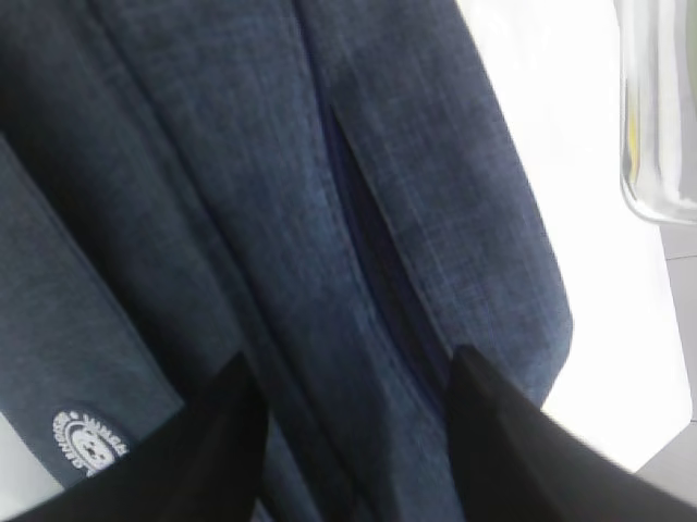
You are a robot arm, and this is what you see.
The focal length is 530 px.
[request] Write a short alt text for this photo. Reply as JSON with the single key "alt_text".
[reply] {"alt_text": "Two dark gripper fingers over a folded navy blue cloth item with a round white animal-face logo, on a pale surface beside a clear container"}
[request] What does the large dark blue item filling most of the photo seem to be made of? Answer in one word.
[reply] Fabric
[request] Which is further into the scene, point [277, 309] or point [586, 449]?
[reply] point [277, 309]
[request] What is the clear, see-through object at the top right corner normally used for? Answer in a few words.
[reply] Holding or storing things
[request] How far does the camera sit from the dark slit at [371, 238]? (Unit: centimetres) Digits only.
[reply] 11.6
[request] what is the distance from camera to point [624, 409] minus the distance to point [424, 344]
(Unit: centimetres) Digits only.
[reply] 43.4
